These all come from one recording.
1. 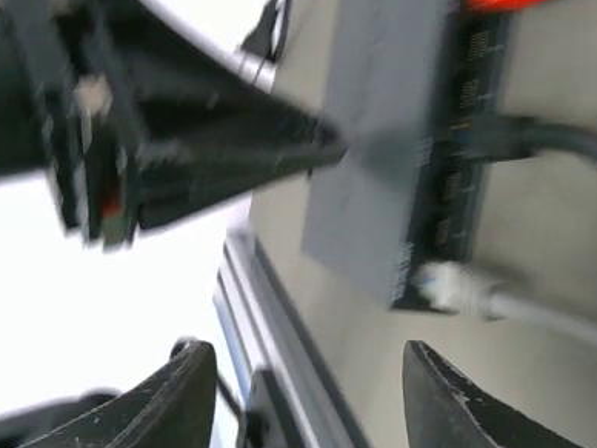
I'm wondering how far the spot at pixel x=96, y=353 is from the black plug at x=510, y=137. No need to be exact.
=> 52cm.
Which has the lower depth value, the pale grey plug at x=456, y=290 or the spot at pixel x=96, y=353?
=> The pale grey plug at x=456, y=290.
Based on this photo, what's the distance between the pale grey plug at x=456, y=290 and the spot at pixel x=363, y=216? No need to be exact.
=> 5cm.
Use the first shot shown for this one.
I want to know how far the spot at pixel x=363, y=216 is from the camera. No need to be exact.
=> 21cm.
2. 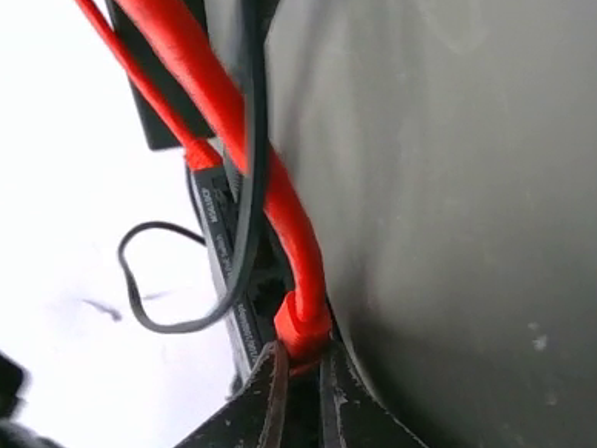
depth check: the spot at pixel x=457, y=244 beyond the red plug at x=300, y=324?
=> No.
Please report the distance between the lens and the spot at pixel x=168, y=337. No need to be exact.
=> 56cm.
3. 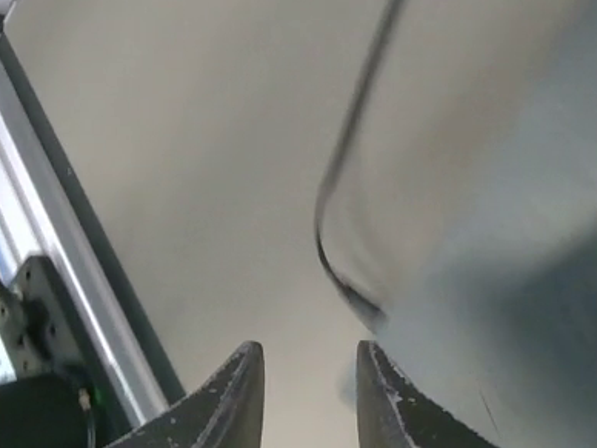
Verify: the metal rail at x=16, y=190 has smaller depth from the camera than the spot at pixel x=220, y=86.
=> No.
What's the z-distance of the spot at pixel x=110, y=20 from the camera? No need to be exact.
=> 33cm.
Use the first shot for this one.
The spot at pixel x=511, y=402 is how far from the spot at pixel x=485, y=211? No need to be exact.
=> 6cm.
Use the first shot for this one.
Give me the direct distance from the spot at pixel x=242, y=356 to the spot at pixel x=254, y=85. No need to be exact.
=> 28cm.
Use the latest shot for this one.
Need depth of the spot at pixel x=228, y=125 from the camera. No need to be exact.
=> 28cm.
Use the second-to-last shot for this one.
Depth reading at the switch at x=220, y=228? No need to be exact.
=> 19cm.
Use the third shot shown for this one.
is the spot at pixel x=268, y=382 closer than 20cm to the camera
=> No.
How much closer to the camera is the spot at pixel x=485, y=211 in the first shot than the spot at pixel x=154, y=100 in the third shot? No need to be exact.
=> 12cm.
